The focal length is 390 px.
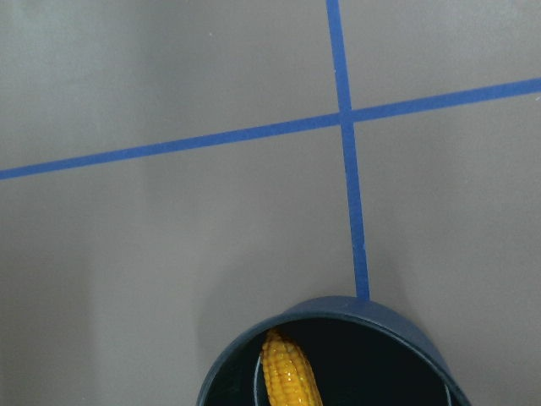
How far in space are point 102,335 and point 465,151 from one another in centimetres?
35.7

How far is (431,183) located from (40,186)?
37.7 cm

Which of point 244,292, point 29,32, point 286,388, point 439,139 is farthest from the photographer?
point 29,32

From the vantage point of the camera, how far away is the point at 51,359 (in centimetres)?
39.2

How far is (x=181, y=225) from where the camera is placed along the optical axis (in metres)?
0.354

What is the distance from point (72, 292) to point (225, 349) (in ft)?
0.559

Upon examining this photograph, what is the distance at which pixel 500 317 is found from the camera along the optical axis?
0.275 m

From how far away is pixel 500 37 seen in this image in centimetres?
28.2

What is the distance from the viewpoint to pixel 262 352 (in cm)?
29.6

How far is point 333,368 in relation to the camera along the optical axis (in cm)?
30.1

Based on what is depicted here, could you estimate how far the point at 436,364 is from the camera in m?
0.212

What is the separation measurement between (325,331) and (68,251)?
266 mm

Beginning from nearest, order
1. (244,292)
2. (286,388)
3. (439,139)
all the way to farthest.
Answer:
(286,388)
(439,139)
(244,292)

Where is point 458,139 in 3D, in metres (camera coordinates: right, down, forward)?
(0.139, -0.046, 0.288)

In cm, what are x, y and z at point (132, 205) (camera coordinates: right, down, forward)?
(-13.1, 0.3, 37.0)

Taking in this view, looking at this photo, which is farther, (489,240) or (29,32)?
(29,32)

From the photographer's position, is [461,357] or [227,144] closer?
[461,357]

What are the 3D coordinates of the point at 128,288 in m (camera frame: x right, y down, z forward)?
(-0.135, 0.082, 0.368)

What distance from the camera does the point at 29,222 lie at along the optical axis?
40.8 centimetres

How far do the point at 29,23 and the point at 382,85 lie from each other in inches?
15.02

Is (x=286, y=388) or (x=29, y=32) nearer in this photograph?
(x=286, y=388)

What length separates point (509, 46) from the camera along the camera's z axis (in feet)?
0.920

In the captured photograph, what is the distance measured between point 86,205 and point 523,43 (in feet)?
1.304
